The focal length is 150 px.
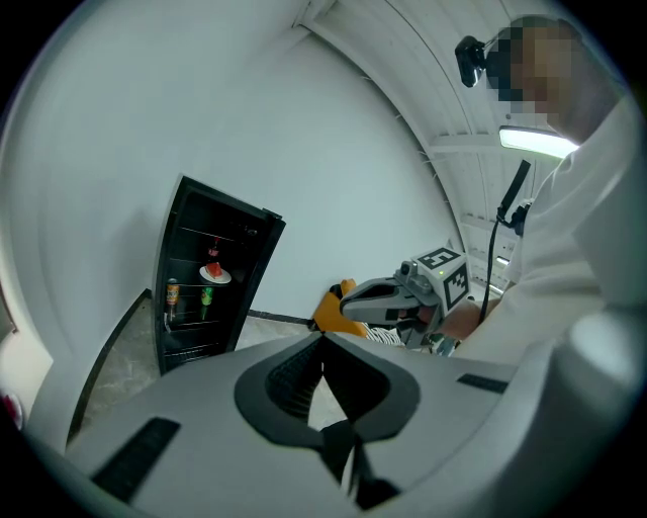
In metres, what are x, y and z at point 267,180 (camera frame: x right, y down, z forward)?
(-0.414, -0.565, 1.002)

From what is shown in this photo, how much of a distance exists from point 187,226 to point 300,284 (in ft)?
3.492

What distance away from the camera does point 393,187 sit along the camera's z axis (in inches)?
61.61

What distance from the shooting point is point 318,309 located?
1687 mm

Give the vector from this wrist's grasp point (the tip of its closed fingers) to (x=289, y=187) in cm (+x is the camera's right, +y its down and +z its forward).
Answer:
(-27.4, -59.5, 98.3)

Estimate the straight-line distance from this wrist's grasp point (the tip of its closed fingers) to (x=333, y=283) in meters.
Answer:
1.550

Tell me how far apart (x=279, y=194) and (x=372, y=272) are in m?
1.410

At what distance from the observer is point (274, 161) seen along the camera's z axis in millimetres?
972

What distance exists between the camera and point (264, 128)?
848 millimetres

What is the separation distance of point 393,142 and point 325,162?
93.4 centimetres

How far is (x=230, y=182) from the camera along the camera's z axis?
2.934 ft

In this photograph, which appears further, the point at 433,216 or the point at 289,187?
the point at 433,216

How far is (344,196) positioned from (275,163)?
2.152 feet

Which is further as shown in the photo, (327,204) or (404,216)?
(404,216)

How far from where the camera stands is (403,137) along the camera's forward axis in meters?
1.398

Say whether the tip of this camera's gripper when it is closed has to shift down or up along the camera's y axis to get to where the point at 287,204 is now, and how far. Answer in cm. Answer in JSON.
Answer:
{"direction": "up", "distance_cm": 47.0}

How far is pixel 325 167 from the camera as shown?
3.792ft

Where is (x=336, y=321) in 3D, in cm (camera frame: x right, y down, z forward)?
(12.1, 64.7, 149.3)

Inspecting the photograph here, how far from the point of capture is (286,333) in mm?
1401

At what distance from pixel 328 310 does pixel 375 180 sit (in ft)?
4.770

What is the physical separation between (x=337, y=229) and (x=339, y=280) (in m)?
0.584

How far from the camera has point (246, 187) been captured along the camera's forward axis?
37.54 inches

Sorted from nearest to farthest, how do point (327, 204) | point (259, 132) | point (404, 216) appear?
point (259, 132)
point (327, 204)
point (404, 216)

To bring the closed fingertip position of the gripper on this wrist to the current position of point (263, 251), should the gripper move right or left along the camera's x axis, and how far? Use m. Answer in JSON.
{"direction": "left", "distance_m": 0.260}

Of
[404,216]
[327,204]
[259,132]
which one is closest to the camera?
[259,132]

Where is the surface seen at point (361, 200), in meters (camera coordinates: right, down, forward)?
(0.366, -0.569, 1.433)

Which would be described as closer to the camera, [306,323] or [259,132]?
[259,132]
